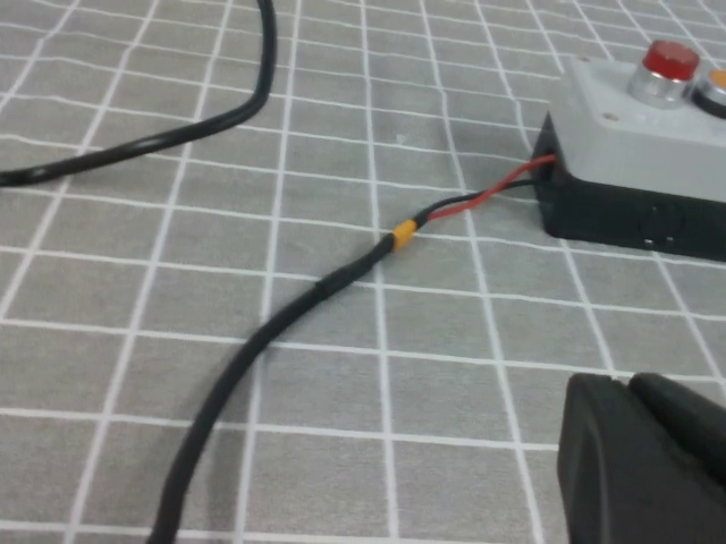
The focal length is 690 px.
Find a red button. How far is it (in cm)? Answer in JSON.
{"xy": [674, 61], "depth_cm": 31.1}
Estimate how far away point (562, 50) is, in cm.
52.3
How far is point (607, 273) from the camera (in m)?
0.33
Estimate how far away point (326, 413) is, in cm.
24.8
